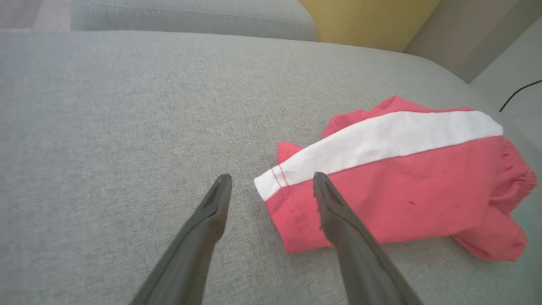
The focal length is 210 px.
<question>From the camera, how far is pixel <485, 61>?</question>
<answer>roughly 623 millimeters</answer>
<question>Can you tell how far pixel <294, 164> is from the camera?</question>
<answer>roughly 126 millimeters</answer>
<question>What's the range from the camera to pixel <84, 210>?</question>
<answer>roughly 116 millimeters</answer>
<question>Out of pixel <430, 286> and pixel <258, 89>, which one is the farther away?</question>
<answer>pixel <258, 89></answer>
